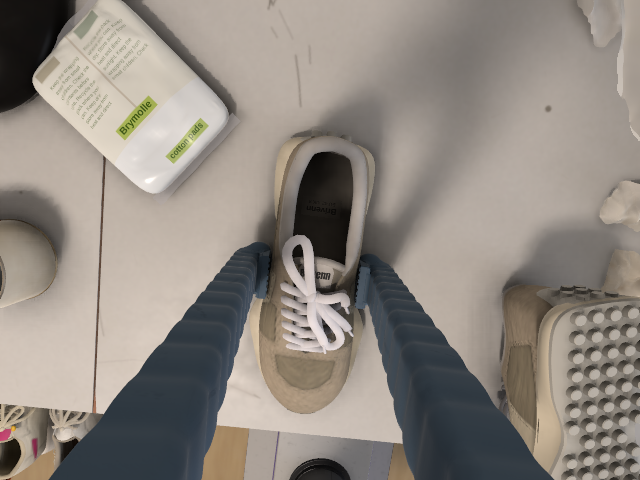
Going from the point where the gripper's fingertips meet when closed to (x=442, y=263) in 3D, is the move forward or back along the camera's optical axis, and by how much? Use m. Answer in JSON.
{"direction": "forward", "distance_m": 0.036}

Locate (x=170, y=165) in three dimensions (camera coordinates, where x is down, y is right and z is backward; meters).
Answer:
(-0.070, -0.141, -0.295)

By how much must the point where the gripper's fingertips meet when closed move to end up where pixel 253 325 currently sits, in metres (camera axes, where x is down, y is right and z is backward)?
(0.055, -0.061, -0.019)

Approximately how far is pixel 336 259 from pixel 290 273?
0.092 meters

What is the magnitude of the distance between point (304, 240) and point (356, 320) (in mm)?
138

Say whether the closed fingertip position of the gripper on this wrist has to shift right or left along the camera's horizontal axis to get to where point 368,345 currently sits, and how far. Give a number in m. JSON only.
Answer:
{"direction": "right", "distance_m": 0.061}

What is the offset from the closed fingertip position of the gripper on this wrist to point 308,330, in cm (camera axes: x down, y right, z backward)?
(4.4, -0.3, 3.6)

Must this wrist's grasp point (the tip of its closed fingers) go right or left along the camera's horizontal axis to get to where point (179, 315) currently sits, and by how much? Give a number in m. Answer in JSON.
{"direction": "left", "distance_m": 0.144}

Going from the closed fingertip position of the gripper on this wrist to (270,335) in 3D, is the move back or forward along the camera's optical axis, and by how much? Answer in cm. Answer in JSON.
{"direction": "back", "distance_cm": 2.3}

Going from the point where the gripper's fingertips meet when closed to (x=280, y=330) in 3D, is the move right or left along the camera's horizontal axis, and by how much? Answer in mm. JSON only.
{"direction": "left", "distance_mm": 27}

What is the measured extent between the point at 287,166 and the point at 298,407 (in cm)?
22.6

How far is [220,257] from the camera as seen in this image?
0.330 metres

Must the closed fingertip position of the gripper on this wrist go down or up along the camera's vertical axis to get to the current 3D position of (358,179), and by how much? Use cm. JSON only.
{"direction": "up", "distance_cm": 7.8}

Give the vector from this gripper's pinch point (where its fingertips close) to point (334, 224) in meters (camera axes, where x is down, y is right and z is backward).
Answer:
(-0.047, 0.021, 0.000)

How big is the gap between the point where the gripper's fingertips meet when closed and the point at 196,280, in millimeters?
128

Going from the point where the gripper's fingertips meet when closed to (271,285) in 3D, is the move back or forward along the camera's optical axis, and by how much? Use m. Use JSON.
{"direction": "back", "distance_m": 0.033}

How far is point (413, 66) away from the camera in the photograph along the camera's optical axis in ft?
1.019

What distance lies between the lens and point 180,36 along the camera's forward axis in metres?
0.301

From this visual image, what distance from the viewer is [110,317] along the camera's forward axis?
1.099 ft

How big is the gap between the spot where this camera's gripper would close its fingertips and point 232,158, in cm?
14.2
